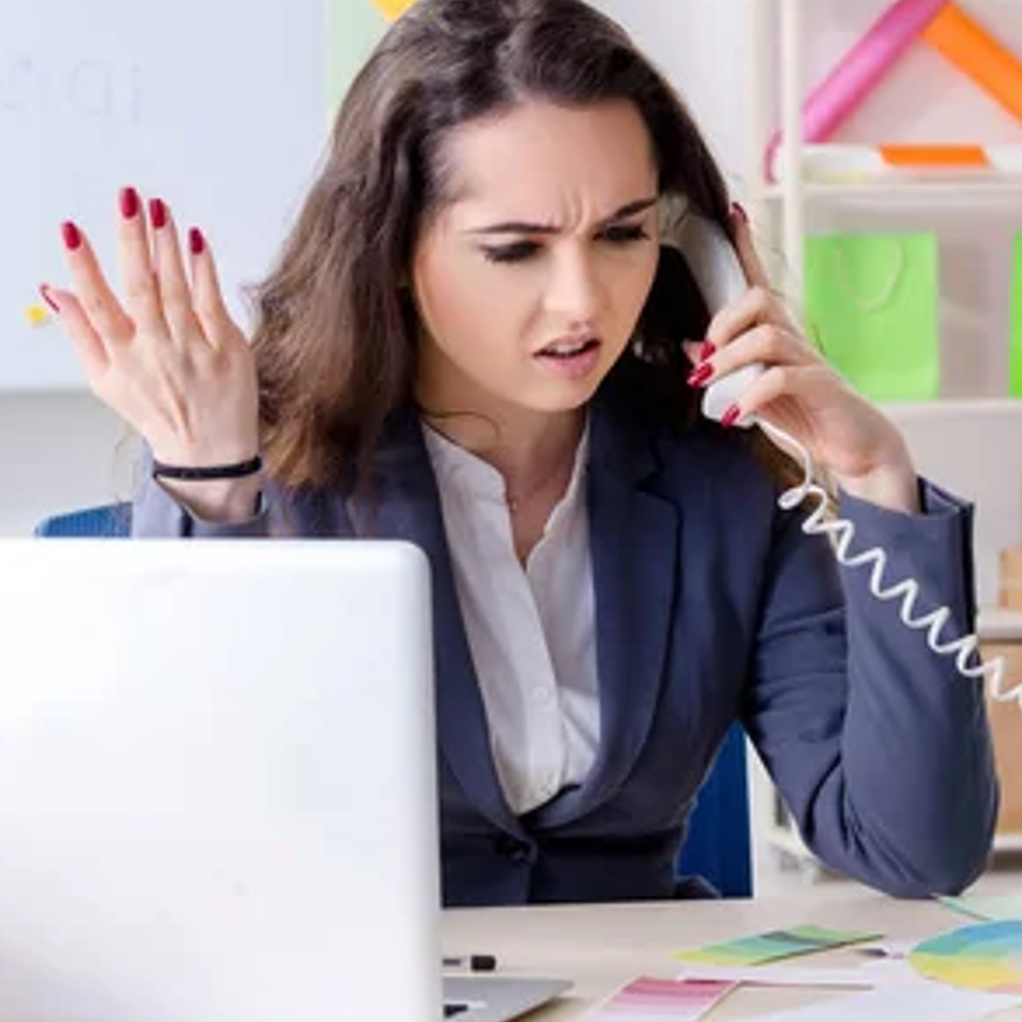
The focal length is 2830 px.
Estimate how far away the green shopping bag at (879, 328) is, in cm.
471.1
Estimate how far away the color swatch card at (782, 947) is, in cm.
162.5
